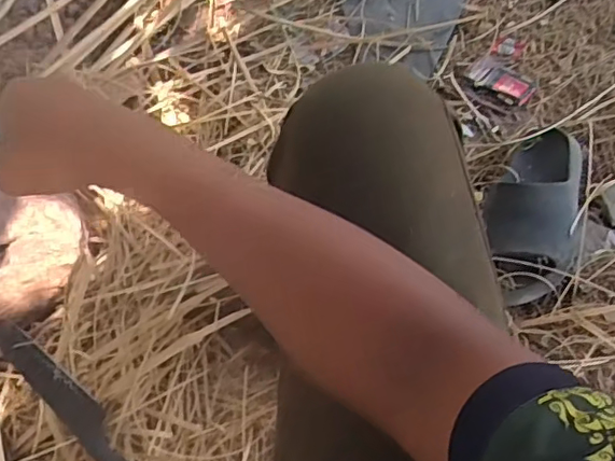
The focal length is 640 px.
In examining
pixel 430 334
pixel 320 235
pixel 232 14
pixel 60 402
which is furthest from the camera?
pixel 232 14

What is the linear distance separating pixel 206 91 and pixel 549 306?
0.595 metres

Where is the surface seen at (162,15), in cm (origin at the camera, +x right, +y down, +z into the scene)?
(-24.1, -35.7, 107.3)

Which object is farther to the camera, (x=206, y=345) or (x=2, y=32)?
(x=2, y=32)

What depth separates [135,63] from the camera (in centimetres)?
101.4

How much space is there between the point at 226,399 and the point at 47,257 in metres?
0.289

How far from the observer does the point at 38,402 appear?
0.770 m

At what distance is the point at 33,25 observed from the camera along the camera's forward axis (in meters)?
1.078

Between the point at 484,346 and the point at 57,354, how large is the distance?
2.038 feet

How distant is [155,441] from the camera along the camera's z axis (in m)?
0.767

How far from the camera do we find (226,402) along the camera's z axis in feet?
2.627

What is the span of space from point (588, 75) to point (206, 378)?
0.697 meters

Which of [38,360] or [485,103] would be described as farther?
[485,103]

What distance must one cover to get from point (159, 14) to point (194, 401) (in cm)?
64.1

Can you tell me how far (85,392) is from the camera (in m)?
0.749

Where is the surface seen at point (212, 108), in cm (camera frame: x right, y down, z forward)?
(-14.4, -18.7, 98.5)

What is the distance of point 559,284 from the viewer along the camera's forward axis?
0.759 m

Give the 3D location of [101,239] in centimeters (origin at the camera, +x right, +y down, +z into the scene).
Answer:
(-28.3, 1.3, 89.6)

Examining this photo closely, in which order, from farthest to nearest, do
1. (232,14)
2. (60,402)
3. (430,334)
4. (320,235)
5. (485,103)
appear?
(232,14) → (485,103) → (60,402) → (320,235) → (430,334)

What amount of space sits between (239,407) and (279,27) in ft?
2.015

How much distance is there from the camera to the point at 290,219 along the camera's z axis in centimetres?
32.2

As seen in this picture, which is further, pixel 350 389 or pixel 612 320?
pixel 612 320

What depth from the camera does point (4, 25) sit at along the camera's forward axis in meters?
1.076
